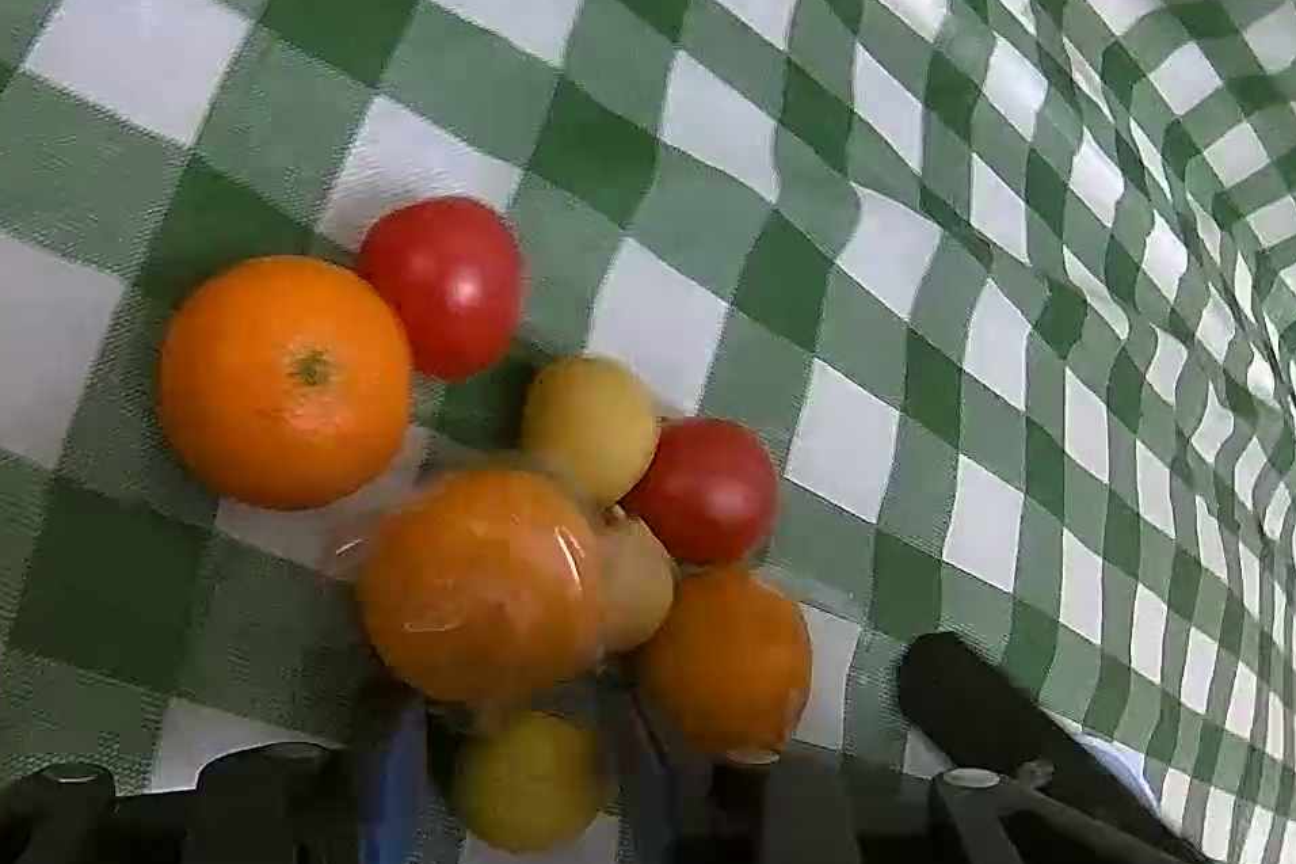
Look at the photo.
In this photo, of the green-and-white checked cloth and the orange near (285,364), the one closer to the camera is the orange.
The physical width of the orange near (285,364) comes out to 3.7cm.
